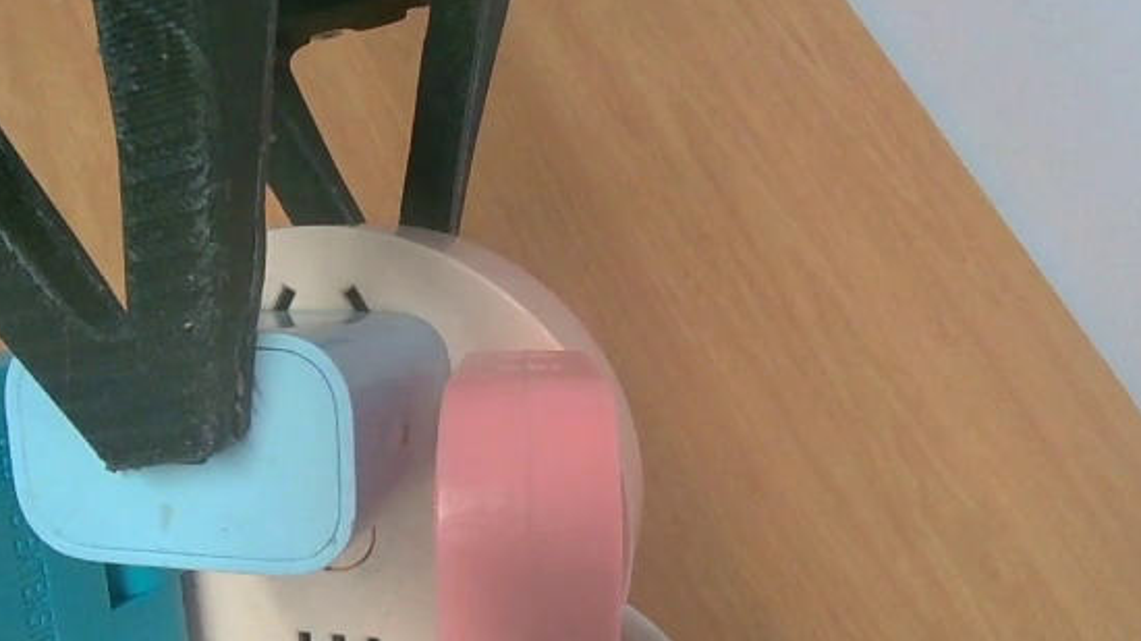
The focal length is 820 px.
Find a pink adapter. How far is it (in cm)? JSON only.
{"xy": [527, 471], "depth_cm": 7.7}
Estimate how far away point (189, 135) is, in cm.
7.5
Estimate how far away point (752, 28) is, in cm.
47.7
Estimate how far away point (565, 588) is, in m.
0.075
